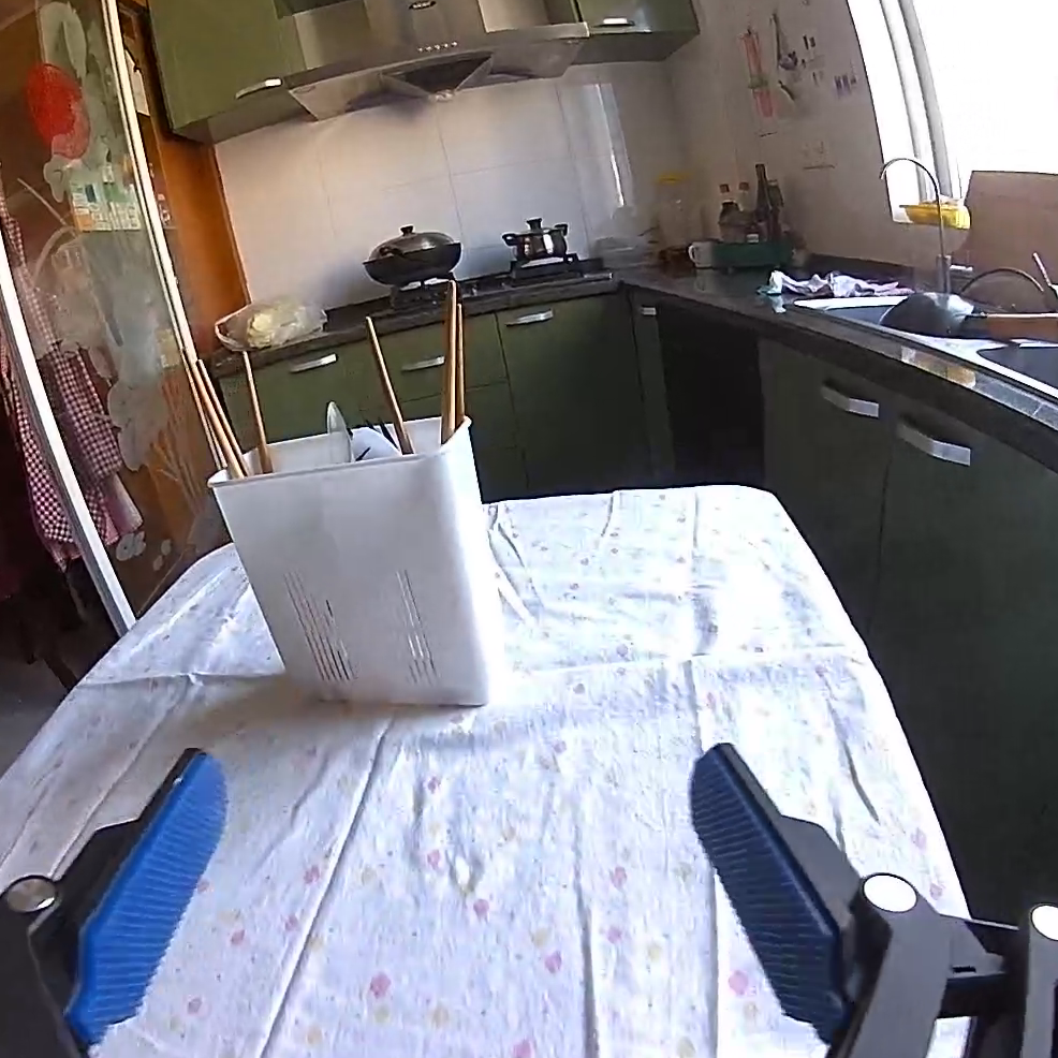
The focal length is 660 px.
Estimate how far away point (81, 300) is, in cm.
123.3
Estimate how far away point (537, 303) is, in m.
1.788
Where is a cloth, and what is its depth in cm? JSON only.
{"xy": [457, 1009], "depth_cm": 22.2}
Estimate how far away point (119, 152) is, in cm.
137.5
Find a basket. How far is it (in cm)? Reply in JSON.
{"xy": [368, 563], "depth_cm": 34.6}
